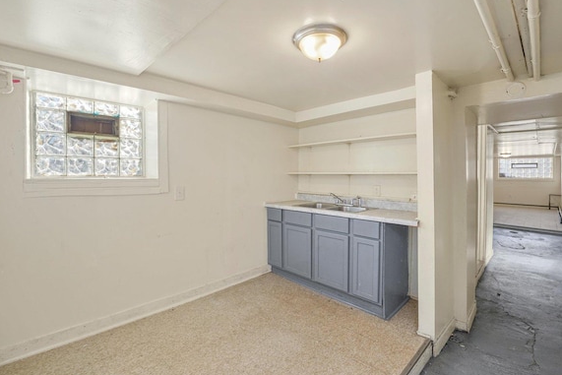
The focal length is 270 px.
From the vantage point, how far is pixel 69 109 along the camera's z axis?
2335mm

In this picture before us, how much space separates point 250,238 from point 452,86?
2673 mm

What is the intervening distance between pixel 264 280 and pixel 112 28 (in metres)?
2.82

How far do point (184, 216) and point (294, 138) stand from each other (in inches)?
75.6

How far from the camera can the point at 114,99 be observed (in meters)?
2.51

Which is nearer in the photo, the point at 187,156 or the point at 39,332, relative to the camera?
the point at 39,332

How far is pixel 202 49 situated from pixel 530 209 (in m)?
11.2

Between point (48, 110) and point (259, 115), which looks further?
point (259, 115)

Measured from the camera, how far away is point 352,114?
3.11m

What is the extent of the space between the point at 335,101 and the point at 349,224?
1429 mm

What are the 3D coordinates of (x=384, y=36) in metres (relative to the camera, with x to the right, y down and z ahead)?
(0.64, -0.93, 1.60)

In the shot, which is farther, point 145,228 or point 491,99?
point 145,228

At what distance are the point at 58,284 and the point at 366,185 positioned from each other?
10.2 feet

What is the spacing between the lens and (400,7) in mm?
1303

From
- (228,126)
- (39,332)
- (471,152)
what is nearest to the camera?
(39,332)

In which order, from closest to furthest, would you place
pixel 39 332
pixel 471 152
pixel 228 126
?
1. pixel 39 332
2. pixel 471 152
3. pixel 228 126

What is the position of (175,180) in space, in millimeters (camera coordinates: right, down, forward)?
(-1061, -73, 2755)

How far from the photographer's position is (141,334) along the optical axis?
7.45 ft

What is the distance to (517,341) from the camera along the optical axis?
7.34ft

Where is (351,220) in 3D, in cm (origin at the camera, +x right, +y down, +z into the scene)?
(70, 33, 261)

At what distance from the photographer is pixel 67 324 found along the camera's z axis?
7.20 ft

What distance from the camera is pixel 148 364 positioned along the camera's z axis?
190cm

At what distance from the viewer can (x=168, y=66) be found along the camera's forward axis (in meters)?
2.14
